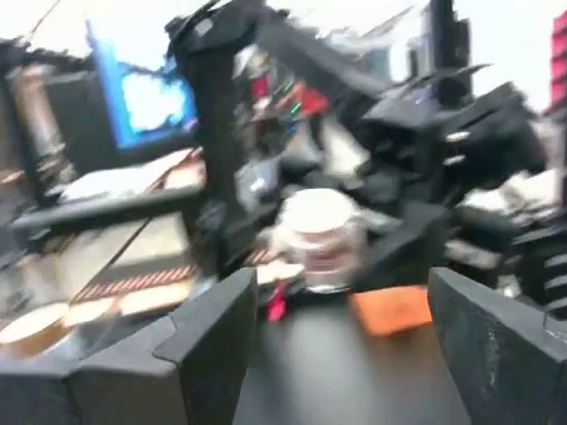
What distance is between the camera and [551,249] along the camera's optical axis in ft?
1.938

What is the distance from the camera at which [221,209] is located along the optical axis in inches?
20.63

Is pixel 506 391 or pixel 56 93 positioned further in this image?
pixel 56 93

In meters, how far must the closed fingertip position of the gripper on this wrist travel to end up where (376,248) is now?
0.128

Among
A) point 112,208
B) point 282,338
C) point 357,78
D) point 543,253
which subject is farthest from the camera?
point 112,208

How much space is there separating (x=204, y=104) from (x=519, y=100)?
0.340 m

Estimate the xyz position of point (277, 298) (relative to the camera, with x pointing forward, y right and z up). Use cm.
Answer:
(58.1, -0.9, -13.0)

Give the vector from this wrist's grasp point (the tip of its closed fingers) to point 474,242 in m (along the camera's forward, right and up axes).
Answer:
(0.139, 0.110, 0.000)

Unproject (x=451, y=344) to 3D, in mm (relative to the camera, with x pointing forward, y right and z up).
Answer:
(88, 40, -32)

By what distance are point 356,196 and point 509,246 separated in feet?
0.362

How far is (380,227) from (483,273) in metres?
0.076

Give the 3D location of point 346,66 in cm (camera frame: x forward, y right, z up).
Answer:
(36.7, 6.1, 14.1)

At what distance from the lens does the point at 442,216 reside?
0.232 m

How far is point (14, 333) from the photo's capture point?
1.410 ft

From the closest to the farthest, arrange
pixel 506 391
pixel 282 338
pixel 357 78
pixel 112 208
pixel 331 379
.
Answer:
pixel 506 391 < pixel 357 78 < pixel 331 379 < pixel 282 338 < pixel 112 208

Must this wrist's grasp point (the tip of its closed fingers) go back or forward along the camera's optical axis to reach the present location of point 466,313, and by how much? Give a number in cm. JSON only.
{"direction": "back", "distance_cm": 2.7}

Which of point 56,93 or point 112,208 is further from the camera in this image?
point 56,93

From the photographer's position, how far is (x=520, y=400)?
0.210 ft

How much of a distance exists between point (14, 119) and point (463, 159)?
38.12 inches

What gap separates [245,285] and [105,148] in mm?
1054

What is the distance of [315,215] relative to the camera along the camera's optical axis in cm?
23.1

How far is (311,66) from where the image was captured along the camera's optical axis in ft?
1.214

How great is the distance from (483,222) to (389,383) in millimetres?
235

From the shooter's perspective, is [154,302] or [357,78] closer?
[357,78]

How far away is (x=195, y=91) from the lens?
1.528ft

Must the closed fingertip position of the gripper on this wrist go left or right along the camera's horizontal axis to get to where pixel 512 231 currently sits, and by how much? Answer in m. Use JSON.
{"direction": "right", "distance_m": 0.123}

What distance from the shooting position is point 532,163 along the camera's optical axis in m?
0.277
